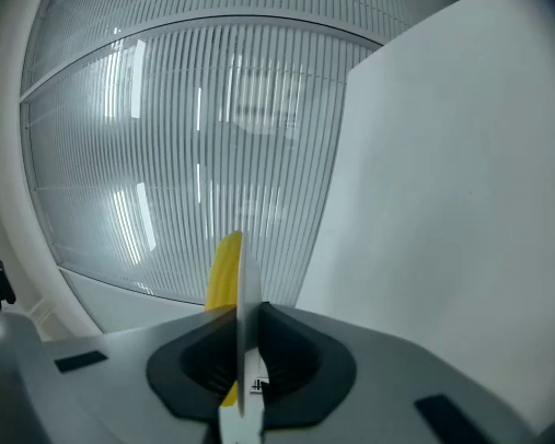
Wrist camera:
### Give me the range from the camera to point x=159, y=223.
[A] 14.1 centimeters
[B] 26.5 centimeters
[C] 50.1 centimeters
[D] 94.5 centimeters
[C]

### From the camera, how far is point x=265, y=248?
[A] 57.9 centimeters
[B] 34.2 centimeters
[A]

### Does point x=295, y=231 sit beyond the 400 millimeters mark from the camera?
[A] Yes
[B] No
[A]

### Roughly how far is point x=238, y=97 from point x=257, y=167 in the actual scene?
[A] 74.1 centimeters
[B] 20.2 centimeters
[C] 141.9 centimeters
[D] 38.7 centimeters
[B]

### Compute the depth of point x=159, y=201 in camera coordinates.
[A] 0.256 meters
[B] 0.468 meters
[B]

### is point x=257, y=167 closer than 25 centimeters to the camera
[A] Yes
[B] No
[B]

